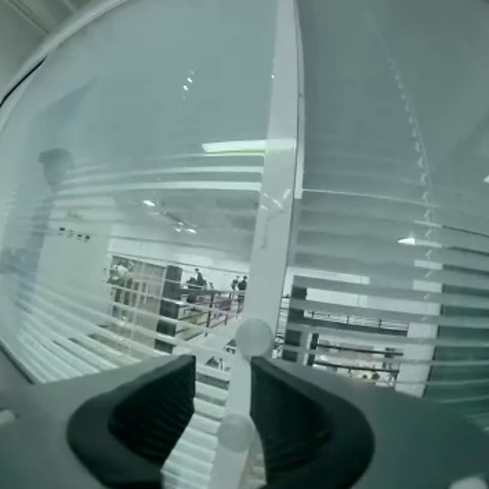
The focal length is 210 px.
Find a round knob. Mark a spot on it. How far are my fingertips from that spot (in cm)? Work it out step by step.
Where the fingertips would meet: at (206, 350), depth ≈ 10.7 cm
Round knob: at (253, 339), depth ≈ 16.7 cm
Ahead = object depth - fingertip depth = 16.7 - 10.7 = 6.0 cm
Right of the fingertips ≈ 3.5 cm
Down from the fingertips ≈ 2.0 cm
Straight-line distance = sqrt(ahead^2 + right^2 + down^2) = sqrt(6.0^2 + 3.5^2 + 2.0^2) = 7.2 cm
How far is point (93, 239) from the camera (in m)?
0.298
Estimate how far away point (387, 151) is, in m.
0.166
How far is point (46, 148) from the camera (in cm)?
41.2
